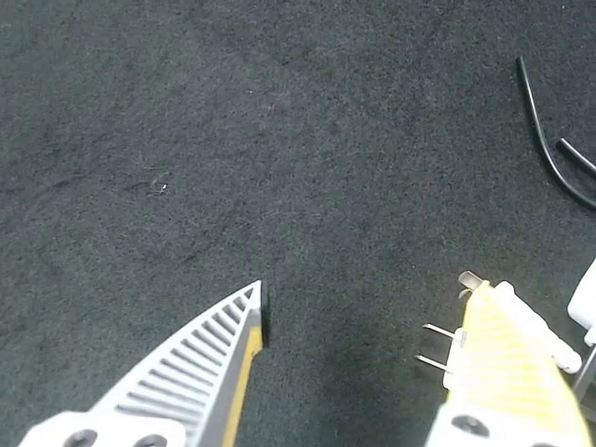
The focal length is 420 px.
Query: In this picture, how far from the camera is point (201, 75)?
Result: Maybe 20.7 cm.
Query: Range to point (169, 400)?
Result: It's about 8.3 cm away.
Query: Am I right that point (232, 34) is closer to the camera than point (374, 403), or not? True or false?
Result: false
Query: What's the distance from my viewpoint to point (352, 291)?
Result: The depth is 17.5 cm.
